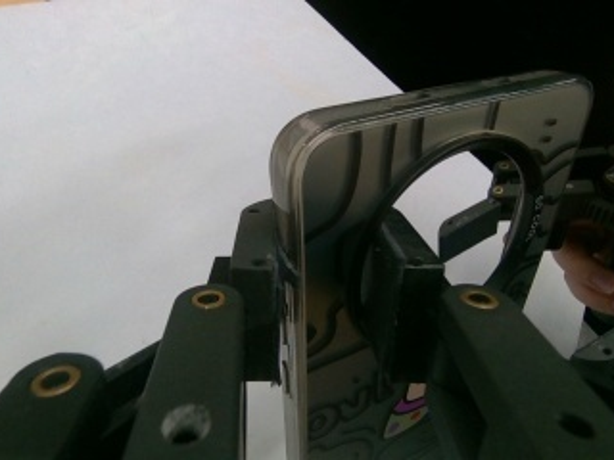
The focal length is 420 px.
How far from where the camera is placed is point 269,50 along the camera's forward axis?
407mm

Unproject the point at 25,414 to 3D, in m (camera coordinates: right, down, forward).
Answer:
(-0.035, 0.023, 0.048)

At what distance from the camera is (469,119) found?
0.07 m

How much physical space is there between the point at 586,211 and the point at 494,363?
20.5cm

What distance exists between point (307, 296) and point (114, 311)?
0.17 m

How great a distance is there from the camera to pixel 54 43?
28.1 centimetres

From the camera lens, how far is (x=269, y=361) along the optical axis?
0.263ft

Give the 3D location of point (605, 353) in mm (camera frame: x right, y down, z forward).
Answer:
(117, 49, 173)

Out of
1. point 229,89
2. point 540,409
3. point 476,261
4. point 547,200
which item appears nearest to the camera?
point 540,409

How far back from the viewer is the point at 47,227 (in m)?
0.21

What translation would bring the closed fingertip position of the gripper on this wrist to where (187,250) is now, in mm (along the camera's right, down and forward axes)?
(-74, 6, 135)

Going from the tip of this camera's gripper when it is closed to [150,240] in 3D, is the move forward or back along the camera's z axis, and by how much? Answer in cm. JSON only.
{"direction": "forward", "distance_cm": 12.6}

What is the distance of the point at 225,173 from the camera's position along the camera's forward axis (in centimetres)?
29.5

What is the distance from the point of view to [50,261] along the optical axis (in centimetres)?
20.5

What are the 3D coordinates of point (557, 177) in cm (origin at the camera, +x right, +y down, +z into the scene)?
(5.2, -1.1, 9.0)

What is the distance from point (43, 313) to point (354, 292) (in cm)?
17.8

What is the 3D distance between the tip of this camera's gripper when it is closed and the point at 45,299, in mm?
157

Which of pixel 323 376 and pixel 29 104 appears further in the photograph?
pixel 29 104

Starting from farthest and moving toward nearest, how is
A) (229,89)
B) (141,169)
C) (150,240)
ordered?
(229,89) → (141,169) → (150,240)

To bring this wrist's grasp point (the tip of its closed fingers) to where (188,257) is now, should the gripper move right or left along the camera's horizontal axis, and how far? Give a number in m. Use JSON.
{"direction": "left", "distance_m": 0.073}

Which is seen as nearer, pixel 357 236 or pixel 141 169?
pixel 357 236

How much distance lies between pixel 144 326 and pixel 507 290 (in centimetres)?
17.6

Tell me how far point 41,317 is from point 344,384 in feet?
0.55

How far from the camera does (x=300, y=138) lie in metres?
0.07

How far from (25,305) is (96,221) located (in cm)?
6.0

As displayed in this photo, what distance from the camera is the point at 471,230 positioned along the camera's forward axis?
0.781 ft

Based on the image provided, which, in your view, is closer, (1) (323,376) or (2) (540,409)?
(2) (540,409)
